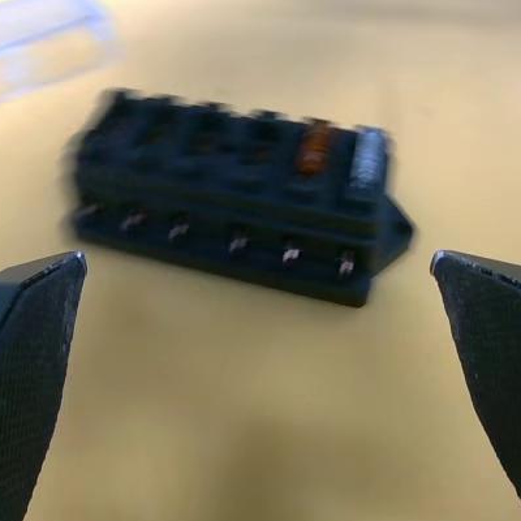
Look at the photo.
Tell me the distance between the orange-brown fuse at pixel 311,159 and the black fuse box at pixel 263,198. 19 mm
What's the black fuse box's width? 51 mm
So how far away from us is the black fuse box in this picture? 139 mm
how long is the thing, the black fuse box 102 mm
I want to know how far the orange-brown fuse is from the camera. 144 mm
